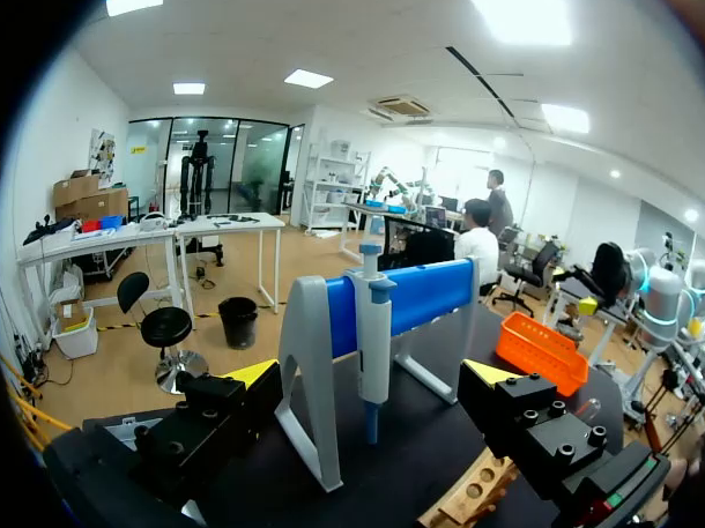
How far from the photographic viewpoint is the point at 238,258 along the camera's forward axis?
292.0 cm

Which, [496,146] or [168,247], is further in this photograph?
[496,146]

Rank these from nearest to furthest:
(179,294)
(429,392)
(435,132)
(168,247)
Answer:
(429,392)
(168,247)
(179,294)
(435,132)

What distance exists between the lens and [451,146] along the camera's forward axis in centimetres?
513.2

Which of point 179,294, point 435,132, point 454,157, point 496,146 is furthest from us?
point 454,157

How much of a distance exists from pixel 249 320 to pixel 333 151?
3911 mm

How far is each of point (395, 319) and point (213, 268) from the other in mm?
2809

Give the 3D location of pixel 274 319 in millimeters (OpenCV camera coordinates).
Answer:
(-624, 435, 1851)

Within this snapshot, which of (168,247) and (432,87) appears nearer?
(168,247)

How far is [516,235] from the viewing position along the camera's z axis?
7.136 ft

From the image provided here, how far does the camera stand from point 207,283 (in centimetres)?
218.3

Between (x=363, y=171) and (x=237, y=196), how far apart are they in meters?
2.891

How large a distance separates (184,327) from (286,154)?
5.238m

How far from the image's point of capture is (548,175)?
3535 millimetres

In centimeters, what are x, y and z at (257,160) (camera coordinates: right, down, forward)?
(-221.1, -239.1, 498.7)

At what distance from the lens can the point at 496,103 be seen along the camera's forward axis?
230.2 cm

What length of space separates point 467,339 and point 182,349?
5.652 ft

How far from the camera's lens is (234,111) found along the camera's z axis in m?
4.109

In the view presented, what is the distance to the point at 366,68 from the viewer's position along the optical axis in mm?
2352

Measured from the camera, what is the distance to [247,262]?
110.64 inches

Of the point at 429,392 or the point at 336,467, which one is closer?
the point at 336,467

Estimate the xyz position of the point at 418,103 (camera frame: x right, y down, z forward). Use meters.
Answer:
(1.005, -2.583, 3.206)

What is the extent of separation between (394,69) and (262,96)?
272.2cm
